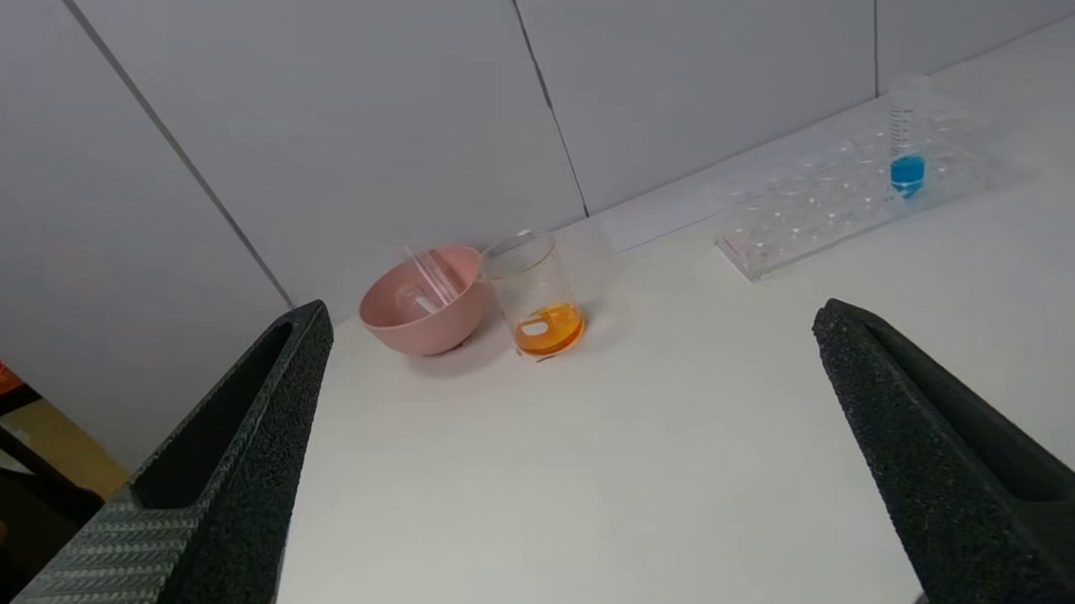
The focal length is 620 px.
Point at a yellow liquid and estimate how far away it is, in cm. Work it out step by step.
Location: (547, 332)
Edge pixels: (515, 341), (583, 319)
Size in pixels = √((583 - 515)² + (341 - 319)²) = 71 px
Physical size ≈ 7.1 cm
Distance = focal length · physical size / size in pixels = 620 · 7.1 / 71 = 62.0 cm
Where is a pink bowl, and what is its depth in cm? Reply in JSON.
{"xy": [416, 332], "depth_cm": 63.0}
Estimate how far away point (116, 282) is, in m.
0.764
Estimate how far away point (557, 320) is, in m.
0.597
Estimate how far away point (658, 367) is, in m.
0.550
